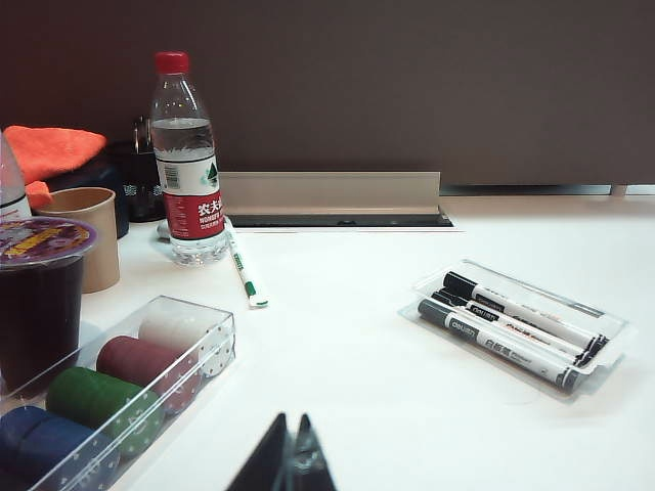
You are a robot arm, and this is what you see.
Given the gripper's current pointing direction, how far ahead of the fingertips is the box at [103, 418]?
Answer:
approximately 129 millimeters
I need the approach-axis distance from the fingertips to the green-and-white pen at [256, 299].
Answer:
approximately 310 millimeters
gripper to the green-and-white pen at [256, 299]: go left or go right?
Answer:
left
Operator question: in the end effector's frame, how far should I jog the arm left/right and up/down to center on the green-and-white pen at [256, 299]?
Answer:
73 millimeters to the left and 188 millimeters down
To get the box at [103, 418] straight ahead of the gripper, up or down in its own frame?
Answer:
down
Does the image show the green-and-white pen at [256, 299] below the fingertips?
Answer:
no
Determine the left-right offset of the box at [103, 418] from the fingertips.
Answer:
131 millimeters to the left
